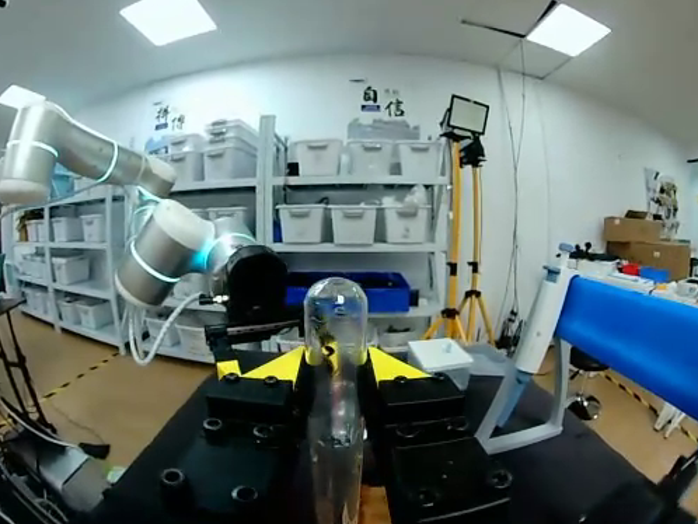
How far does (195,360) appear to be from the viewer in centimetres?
205.7

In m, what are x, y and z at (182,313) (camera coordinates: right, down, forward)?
(-1.355, 0.440, 2.136)

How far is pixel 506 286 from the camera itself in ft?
7.742

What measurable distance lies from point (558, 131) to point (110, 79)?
4.665 meters

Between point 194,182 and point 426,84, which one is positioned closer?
point 194,182

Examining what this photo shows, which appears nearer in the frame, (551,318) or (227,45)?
(551,318)

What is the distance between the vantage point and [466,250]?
2.293 m

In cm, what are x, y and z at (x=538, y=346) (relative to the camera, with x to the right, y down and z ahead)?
(20.4, 9.4, 26.1)

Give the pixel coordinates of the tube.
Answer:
(335,435)

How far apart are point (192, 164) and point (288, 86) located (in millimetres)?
1102

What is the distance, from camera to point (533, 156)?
7.357ft

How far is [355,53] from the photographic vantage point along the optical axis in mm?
2149

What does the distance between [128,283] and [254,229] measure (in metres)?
1.656

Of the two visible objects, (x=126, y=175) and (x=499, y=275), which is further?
(x=499, y=275)

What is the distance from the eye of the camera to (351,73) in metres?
2.174

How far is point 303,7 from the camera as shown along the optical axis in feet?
4.889

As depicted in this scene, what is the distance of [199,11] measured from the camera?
1.299 meters

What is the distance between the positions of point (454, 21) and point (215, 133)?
77.65 inches
